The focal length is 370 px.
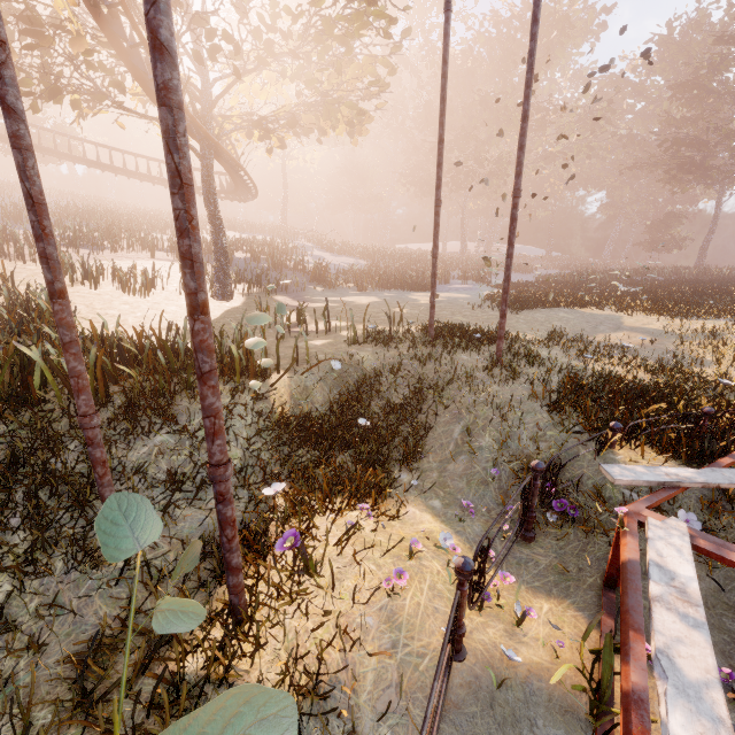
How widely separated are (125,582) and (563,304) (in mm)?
19091

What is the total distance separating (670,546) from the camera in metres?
3.26

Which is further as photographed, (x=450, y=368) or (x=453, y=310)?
(x=453, y=310)

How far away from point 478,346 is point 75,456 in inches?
346

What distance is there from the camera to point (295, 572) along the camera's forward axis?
375 centimetres

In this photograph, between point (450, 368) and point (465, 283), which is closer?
point (450, 368)

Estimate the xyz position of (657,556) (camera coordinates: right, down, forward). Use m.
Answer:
(2.49, 1.62, 3.16)

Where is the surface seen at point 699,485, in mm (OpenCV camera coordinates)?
(3771, 1335, 4168)

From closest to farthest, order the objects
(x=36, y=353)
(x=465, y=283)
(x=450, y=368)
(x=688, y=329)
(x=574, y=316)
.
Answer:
(x=36, y=353), (x=450, y=368), (x=688, y=329), (x=574, y=316), (x=465, y=283)

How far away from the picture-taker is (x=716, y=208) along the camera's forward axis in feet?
145

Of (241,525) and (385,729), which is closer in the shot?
(385,729)

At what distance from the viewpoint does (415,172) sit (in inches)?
2030

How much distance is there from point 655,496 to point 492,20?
251ft

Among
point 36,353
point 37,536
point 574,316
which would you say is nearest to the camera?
point 37,536

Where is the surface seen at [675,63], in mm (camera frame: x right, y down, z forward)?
(45336, -44660, 54031)

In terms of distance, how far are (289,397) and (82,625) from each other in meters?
4.62

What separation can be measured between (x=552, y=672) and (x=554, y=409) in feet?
13.1

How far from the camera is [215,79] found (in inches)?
607

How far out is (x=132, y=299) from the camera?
14.9m

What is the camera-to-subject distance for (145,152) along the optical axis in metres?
61.7

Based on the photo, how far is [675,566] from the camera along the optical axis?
305 cm

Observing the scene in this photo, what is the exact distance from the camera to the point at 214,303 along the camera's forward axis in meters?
16.1

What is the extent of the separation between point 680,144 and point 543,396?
50240mm
